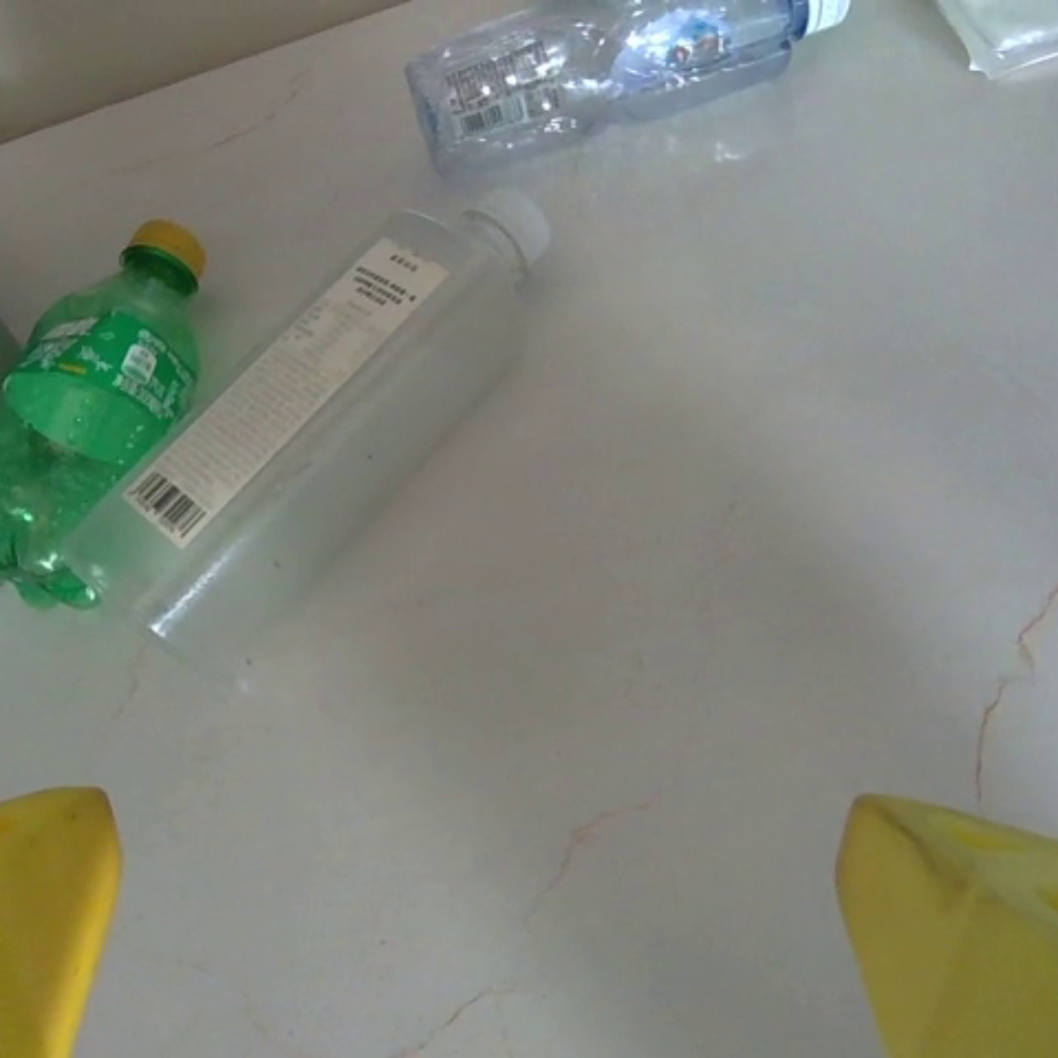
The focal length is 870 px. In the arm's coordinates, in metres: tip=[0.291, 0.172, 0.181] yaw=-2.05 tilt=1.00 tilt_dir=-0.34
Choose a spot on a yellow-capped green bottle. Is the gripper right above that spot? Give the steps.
Yellow-capped green bottle: at (76, 430)
Spot straight below the gripper: (605, 945)
Error right in the image ≈ -0.165 m
Error up in the image ≈ 0.159 m
Image right, in the arm's axes = (cos(yaw), sin(yaw)) = (cos(-2.05), sin(-2.05)) = (-0.461, -0.887)
Image up, in the arm's axes = (-sin(yaw), cos(yaw)) = (0.887, -0.461)
Move = error right × image right + error up × image up = -0.165 × (-0.461, -0.887) + 0.159 × (0.887, -0.461) = (0.217, 0.073) m
New position = tip + move = (0.291, 0.172) + (0.217, 0.073) = (0.508, 0.245) m
Distance to move = √(0.217² + 0.073²) = 0.229 m
Lined up (within 0.02 m)? 0.229 ≥ 0.02, so no
